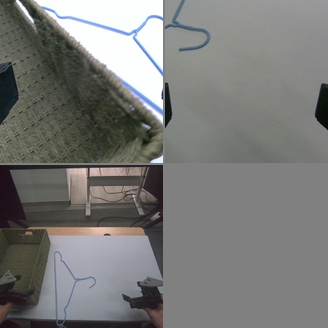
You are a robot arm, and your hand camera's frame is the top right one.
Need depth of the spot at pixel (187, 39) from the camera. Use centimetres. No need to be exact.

26 centimetres

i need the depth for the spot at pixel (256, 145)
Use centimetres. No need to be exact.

16 centimetres

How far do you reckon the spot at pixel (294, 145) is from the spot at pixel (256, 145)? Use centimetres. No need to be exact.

4 centimetres

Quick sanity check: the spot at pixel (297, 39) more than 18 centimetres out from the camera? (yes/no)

yes

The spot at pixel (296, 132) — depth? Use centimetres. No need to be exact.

17 centimetres

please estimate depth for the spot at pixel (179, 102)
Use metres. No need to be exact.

0.19 metres

